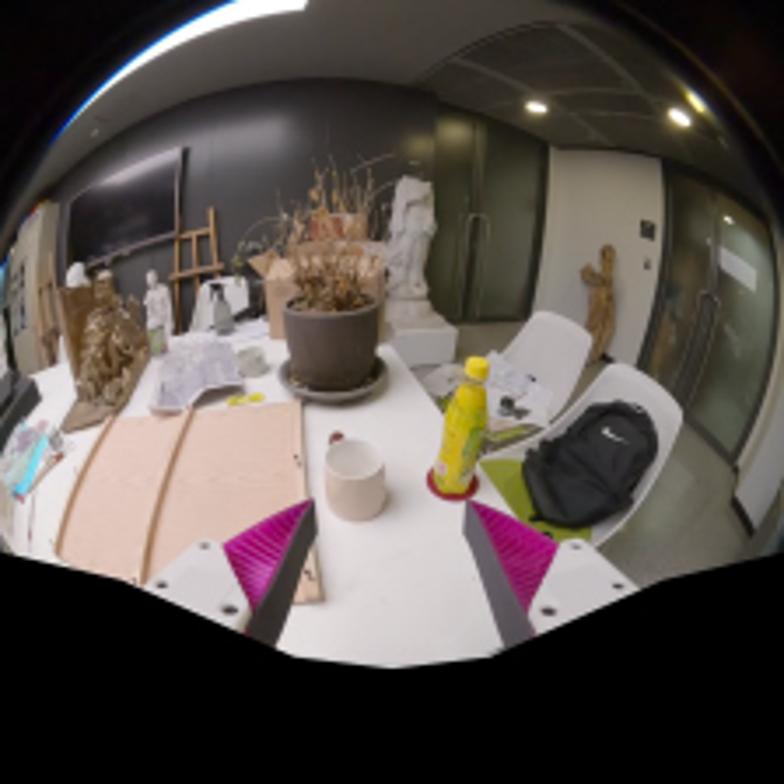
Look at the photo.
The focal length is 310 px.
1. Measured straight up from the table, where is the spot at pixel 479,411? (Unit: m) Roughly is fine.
around 0.17 m
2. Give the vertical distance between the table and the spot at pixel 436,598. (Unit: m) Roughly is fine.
around 0.00 m
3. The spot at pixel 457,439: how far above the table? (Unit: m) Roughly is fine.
around 0.12 m
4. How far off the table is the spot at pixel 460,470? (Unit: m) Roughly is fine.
around 0.06 m
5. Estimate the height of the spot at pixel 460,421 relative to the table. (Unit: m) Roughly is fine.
around 0.15 m
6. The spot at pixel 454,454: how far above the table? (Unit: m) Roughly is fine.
around 0.09 m
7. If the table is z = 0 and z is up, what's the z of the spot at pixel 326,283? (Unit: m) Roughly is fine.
around 0.25 m
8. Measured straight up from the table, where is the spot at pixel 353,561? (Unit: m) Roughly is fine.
around 0.00 m
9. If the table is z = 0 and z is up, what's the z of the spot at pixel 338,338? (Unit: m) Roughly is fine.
around 0.15 m
